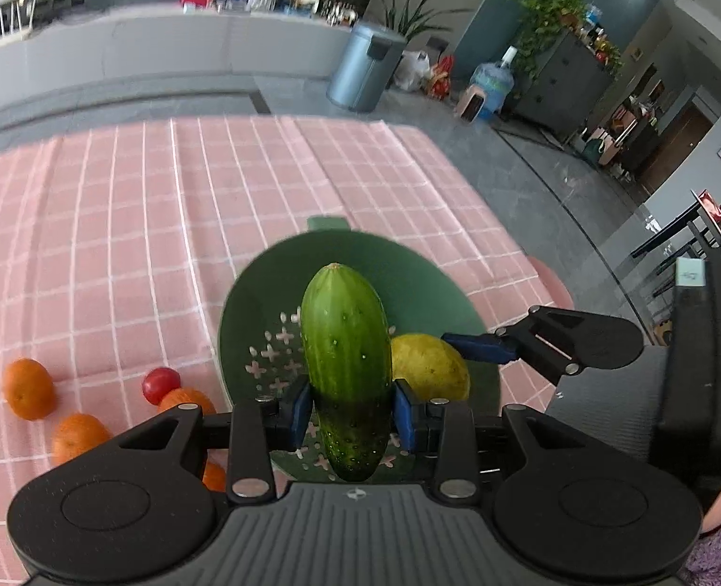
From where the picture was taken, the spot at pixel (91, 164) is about 0.29 m away.
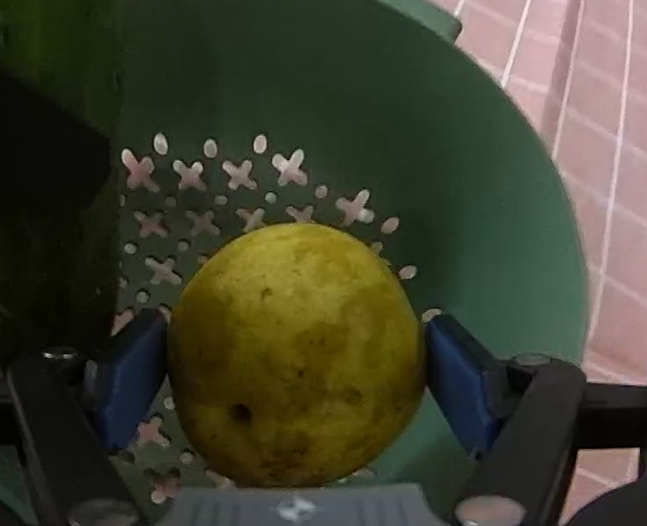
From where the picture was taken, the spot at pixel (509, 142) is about 0.21 m away.
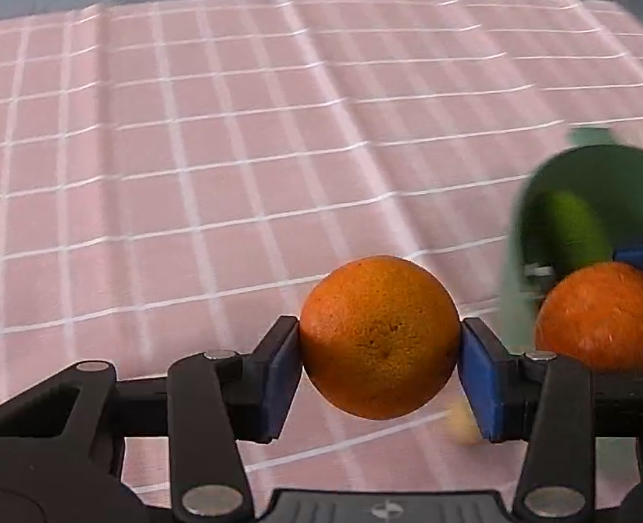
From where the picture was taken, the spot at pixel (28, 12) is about 1.11 m away.
